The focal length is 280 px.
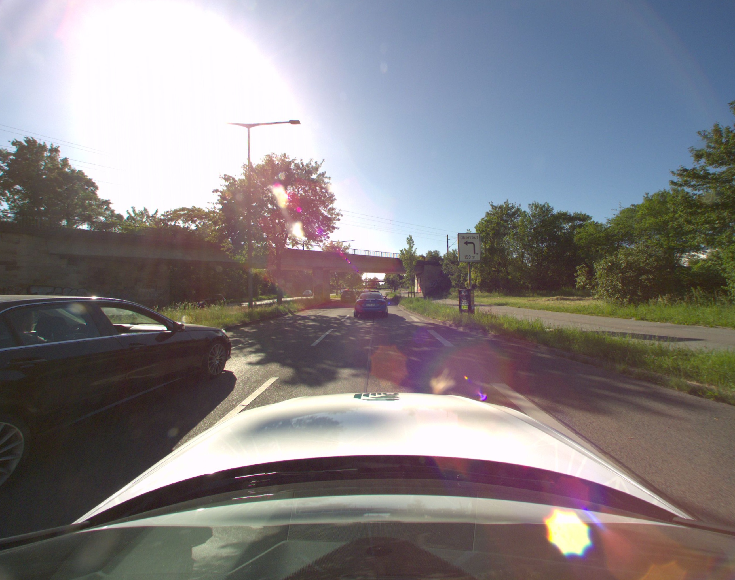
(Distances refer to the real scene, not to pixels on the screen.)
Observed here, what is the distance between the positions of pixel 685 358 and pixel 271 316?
14517 millimetres

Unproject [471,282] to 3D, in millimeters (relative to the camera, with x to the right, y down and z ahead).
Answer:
(13241, -807, 36834)

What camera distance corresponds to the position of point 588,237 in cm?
3715

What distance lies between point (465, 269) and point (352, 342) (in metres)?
33.8

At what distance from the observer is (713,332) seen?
7.46 m

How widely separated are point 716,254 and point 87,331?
59.1 ft

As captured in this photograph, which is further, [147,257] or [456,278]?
[456,278]

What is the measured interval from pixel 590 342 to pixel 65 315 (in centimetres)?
877

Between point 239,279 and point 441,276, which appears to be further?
point 239,279

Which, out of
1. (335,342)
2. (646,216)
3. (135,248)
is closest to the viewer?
(335,342)

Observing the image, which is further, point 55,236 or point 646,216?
point 646,216

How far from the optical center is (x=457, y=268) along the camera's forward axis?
43.5 metres

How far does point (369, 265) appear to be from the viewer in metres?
40.3

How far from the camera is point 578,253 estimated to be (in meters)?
37.0

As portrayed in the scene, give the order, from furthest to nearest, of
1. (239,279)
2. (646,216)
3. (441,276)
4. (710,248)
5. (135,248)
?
(239,279) > (441,276) > (646,216) > (135,248) > (710,248)

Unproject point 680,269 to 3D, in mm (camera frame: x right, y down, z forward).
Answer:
(13436, -825, 12017)

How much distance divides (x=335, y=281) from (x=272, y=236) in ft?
131

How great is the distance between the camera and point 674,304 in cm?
1084

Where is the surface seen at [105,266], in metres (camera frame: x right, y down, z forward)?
(-23.49, -1.94, 24.21)

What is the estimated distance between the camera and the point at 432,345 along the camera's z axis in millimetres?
7624

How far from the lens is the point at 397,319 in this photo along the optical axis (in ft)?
46.8

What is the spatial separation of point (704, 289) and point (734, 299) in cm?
331

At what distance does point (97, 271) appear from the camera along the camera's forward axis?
923 inches
